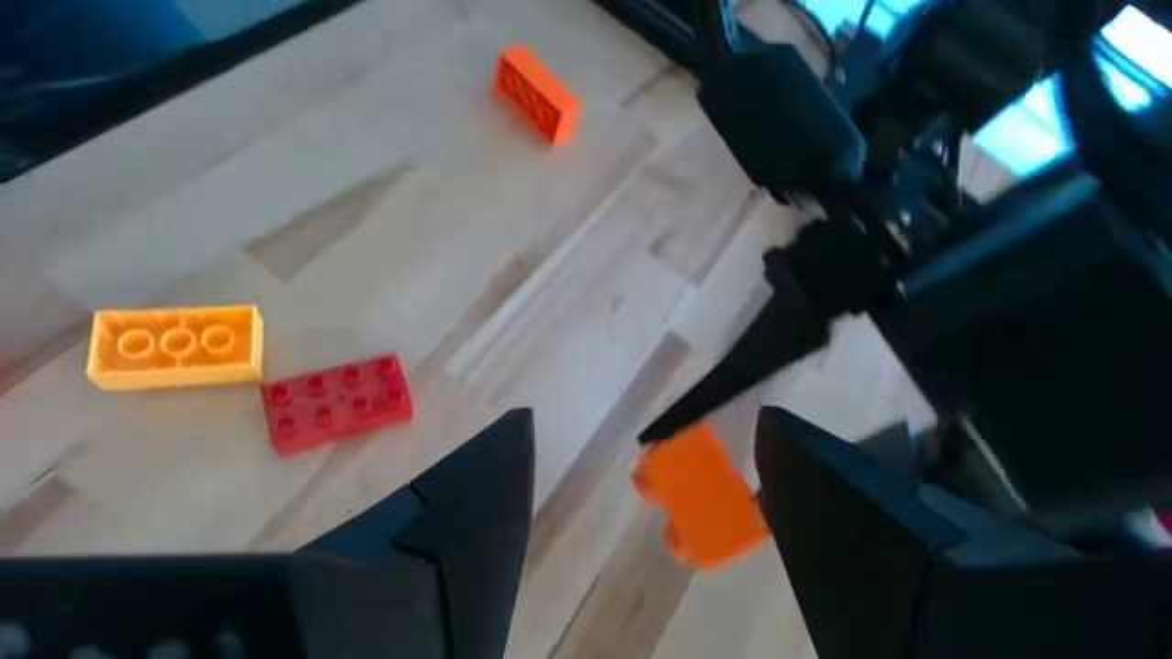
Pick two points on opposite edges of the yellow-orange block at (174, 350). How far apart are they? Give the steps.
Real size ≈ 3.6 cm
Edges: (173, 308), (175, 385)
Apparent size = √((175 - 173)² + (385 - 308)²) = 77 px
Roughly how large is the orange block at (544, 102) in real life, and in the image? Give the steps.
Real size ≈ 7.0 cm
Edges: (501, 58), (573, 131)
Apparent size = √((573 - 501)² + (131 - 58)²) = 103 px
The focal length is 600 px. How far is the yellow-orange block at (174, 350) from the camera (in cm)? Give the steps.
Distance = focal length × real size / apparent size = 600 × 3.6 / 77 = 28.1 cm
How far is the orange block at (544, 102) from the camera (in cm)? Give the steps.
Distance = focal length × real size / apparent size = 600 × 7.0 / 103 = 40.8 cm
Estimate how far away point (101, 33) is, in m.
0.34
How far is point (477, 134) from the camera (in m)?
0.40
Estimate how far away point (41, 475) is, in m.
0.25
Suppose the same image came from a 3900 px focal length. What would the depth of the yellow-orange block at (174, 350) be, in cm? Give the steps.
Distance = focal length × real size / apparent size = 3900 × 3.6 / 77 = 182.3 cm
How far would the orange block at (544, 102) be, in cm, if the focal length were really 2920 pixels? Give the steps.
Distance = focal length × real size / apparent size = 2920 × 7.0 / 103 = 198.4 cm
